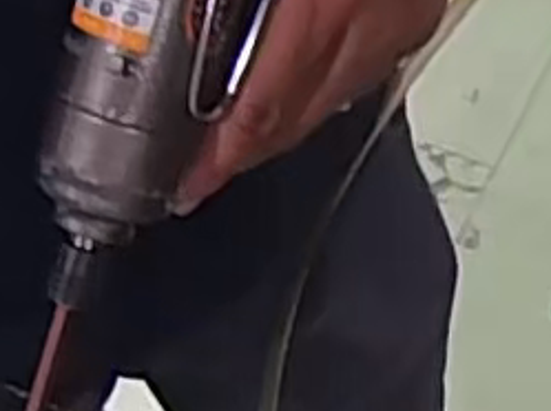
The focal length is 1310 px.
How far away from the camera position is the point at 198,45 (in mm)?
392

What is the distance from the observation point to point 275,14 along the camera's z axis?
0.399 m

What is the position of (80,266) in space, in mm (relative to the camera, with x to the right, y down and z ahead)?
(-62, 19, 418)

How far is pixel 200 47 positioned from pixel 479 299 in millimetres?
1155

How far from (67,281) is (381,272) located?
1.296 ft

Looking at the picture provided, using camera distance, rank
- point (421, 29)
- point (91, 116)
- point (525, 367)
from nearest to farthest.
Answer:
point (91, 116)
point (421, 29)
point (525, 367)

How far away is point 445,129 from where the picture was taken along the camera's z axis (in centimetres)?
174.6

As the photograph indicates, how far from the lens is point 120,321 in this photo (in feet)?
2.319

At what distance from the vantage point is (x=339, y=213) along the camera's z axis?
2.407 feet

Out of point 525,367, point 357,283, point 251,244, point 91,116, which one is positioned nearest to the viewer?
point 91,116

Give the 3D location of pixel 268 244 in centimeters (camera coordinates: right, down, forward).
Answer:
(-0.4, 2.1, 70.8)

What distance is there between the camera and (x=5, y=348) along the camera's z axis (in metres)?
0.572

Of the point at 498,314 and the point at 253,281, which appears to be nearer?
the point at 253,281

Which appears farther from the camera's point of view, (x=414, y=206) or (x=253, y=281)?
(x=414, y=206)

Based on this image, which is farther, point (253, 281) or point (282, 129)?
point (253, 281)

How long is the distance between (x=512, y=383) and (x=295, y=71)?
1115 mm

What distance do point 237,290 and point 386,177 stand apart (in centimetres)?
11.3

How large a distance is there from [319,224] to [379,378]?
197 mm

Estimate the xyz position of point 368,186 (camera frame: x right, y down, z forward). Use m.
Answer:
(0.052, -0.010, 0.743)

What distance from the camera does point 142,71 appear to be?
15.27 inches

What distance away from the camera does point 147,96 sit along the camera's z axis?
390 millimetres

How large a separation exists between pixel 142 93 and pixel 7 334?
8.46 inches

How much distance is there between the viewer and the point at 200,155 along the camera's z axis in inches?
16.29
